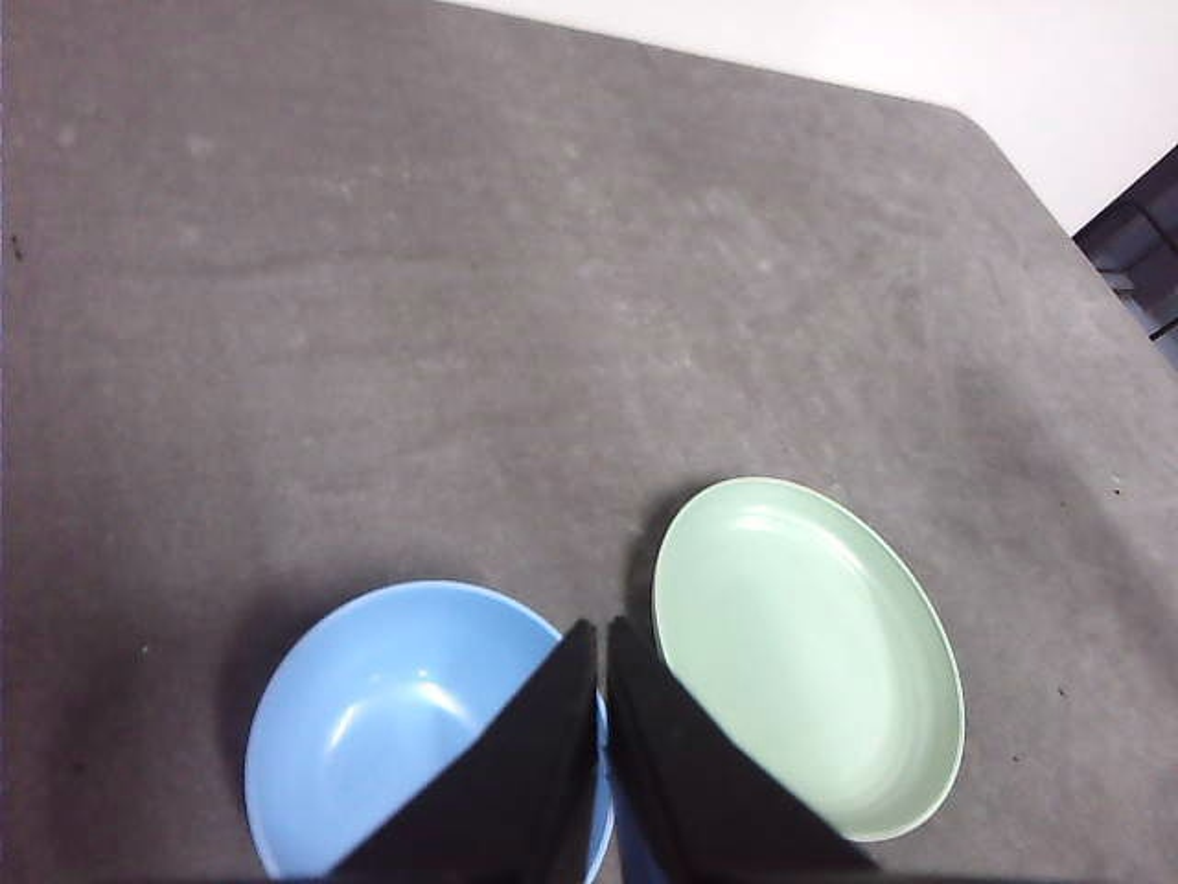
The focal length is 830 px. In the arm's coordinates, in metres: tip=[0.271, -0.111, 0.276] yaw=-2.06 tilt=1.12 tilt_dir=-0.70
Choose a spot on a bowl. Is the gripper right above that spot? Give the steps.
Bowl: at (394, 682)
Spot straight below the gripper: below the picture
Gap right in the picture: about 0.005 m
Gap up in the picture: about 0.099 m
Picture right, in the arm's axes = (cos(yaw), sin(yaw)) = (cos(-2.06), sin(-2.06)) = (-0.470, -0.883)
Picture up, in the arm's axes = (-sin(yaw), cos(yaw)) = (0.883, -0.470)
Move = gap right * picture right + gap up * picture up = 0.005 * (-0.470, -0.883) + 0.099 * (0.883, -0.470) = (0.085, -0.051) m
Goal = tip + move = (0.271, -0.111) + (0.085, -0.051) = (0.356, -0.162) m
Distance to move = sqrt(0.085^2 + (-0.051)^2) = 0.099 m
Lined up (within 0.02 m)? 0.099 >= 0.02, so no
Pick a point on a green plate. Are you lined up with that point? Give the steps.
Green plate: at (796, 625)
Spot straight below the gripper: below the picture
Gap right in the picture: about 0.221 m
Gap up in the picture: about 0.174 m
Picture right, in the arm's axes = (cos(yaw), sin(yaw)) = (cos(-2.06), sin(-2.06)) = (-0.470, -0.883)
Picture up, in the arm's axes = (-sin(yaw), cos(yaw)) = (0.883, -0.470)
Move = gap right * picture right + gap up * picture up = 0.221 * (-0.470, -0.883) + 0.174 * (0.883, -0.470) = (0.050, -0.277) m
Goal = tip + move = (0.271, -0.111) + (0.050, -0.277) = (0.321, -0.388) m
Distance to move = sqrt(0.050^2 + (-0.277)^2) = 0.281 m
Lined up (within 0.02 m)? 0.281 >= 0.02, so no
